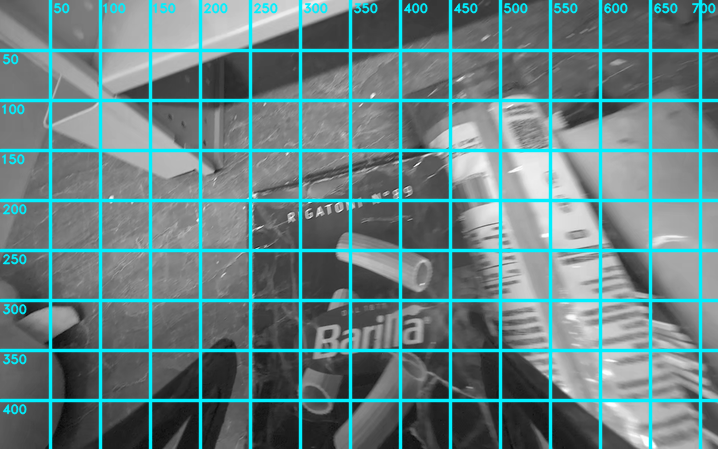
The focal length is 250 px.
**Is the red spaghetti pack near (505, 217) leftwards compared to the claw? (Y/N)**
N

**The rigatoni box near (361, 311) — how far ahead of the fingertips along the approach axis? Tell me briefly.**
Still 1.9 inches.

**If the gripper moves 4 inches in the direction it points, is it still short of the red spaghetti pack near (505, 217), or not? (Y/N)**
N

